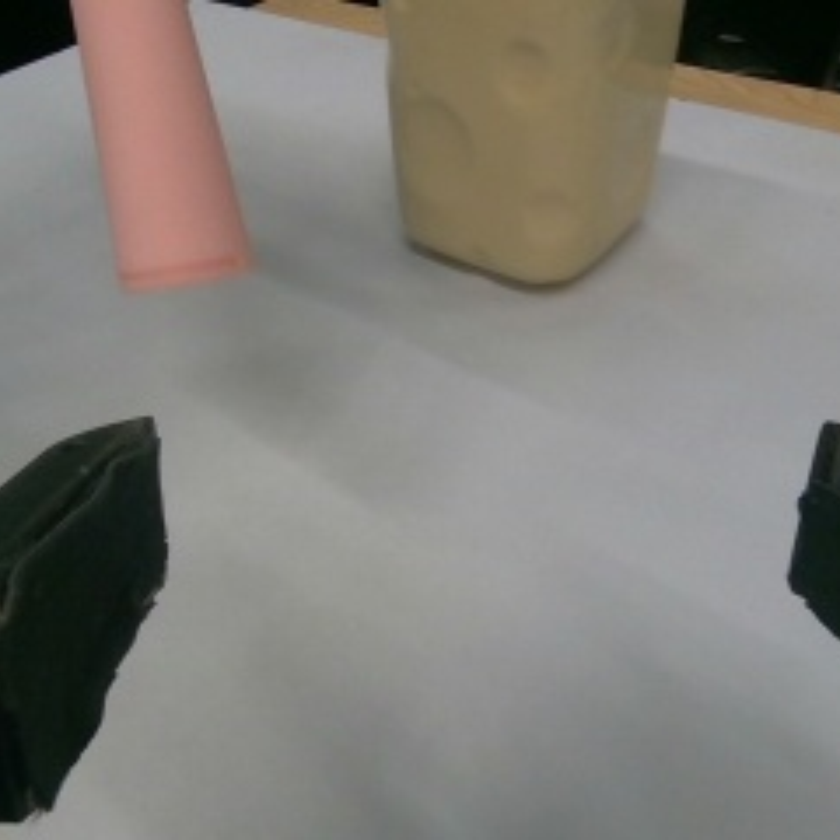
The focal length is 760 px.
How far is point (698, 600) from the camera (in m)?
0.189
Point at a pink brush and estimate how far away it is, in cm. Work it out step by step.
Pixel: (169, 176)
Endpoints: (100, 148), (217, 126)
Apparent size = √((217 − 100)² + (148 − 126)²) = 119 px
Real size ≈ 2.4 cm
Distance = focal length × real size / apparent size = 760 × 2.4 / 119 = 15.3 cm
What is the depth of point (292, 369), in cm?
26.3
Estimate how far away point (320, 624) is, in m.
0.192
